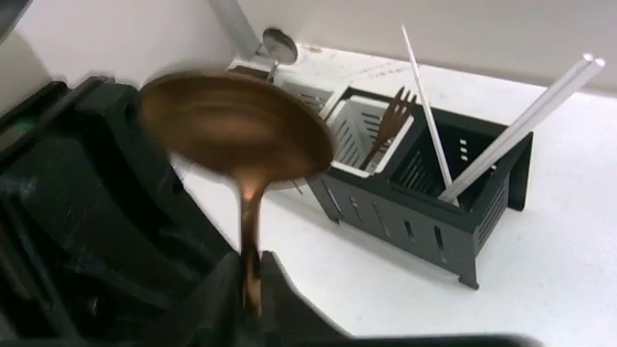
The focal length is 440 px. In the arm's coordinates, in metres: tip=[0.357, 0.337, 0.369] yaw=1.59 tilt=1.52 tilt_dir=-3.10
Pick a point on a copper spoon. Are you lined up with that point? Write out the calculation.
Copper spoon: at (234, 142)
Spot straight below the gripper: (250, 261)
Gap right in the picture ≈ 0.016 m, after correcting for the viewing angle (in raw pixels, the point is left of the landing spot)
Gap up in the picture ≈ 0.011 m
Picture right, in the arm's axes = (cos(yaw), sin(yaw)) = (cos(1.59), sin(1.59)) = (-0.019, 1.000)
Picture up, in the arm's axes = (-sin(yaw), cos(yaw)) = (-1.000, -0.019)
Move = gap right × picture right + gap up × picture up = 0.016 × (-0.019, 1.000) + 0.011 × (-1.000, -0.019) = (-0.011, 0.016) m
New position = tip + move = (0.357, 0.337) + (-0.011, 0.016) = (0.346, 0.353) m
Distance to move = √((-0.011)² + 0.016²) = 0.019 m
Lined up (within 0.02 m)? 0.019 < 0.02, so yes
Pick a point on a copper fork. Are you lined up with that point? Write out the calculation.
Copper fork: at (394, 119)
Spot straight below the gripper: (250, 261)
Gap right in the picture ≈ 0.057 m
Gap up in the picture ≈ 0.249 m
Picture right, in the arm's axes = (cos(yaw), sin(yaw)) = (cos(1.59), sin(1.59)) = (-0.019, 1.000)
Picture up, in the arm's axes = (-sin(yaw), cos(yaw)) = (-1.000, -0.019)
Move = gap right × picture right + gap up × picture up = 0.057 × (-0.019, 1.000) + 0.249 × (-1.000, -0.019) = (-0.250, 0.052) m
New position = tip + move = (0.357, 0.337) + (-0.250, 0.052) = (0.107, 0.389) m
Distance to move = √((-0.250)² + 0.052²) = 0.255 m
Lined up (within 0.02 m)? 0.255 ≥ 0.02, so no
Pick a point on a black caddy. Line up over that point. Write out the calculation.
Black caddy: at (407, 231)
Spot straight below the gripper: (250, 261)
Gap right in the picture ≈ 0.042 m
Gap up in the picture ≈ 0.156 m
Picture right, in the arm's axes = (cos(yaw), sin(yaw)) = (cos(1.59), sin(1.59)) = (-0.019, 1.000)
Picture up, in the arm's axes = (-sin(yaw), cos(yaw)) = (-1.000, -0.019)
Move = gap right × picture right + gap up × picture up = 0.042 × (-0.019, 1.000) + 0.156 × (-1.000, -0.019) = (-0.157, 0.039) m
New position = tip + move = (0.357, 0.337) + (-0.157, 0.039) = (0.200, 0.376) m
Distance to move = √((-0.157)² + 0.039²) = 0.162 m
Lined up to begin with (within 0.02 m)? 0.162 ≥ 0.02, so no
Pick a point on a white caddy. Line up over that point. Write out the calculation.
White caddy: at (352, 142)
Spot straight below the gripper: (250, 261)
Gap right in the picture ≈ 0.005 m
Gap up in the picture ≈ 0.283 m
Picture right, in the arm's axes = (cos(yaw), sin(yaw)) = (cos(1.59), sin(1.59)) = (-0.019, 1.000)
Picture up, in the arm's axes = (-sin(yaw), cos(yaw)) = (-1.000, -0.019)
Move = gap right × picture right + gap up × picture up = 0.005 × (-0.019, 1.000) + 0.283 × (-1.000, -0.019) = (-0.283, 0.000) m
New position = tip + move = (0.357, 0.337) + (-0.283, 0.000) = (0.074, 0.337) m
Distance to move = √((-0.283)² + 0.000²) = 0.283 m
Lined up to begin with (within 0.02 m)? 0.283 ≥ 0.02, so no
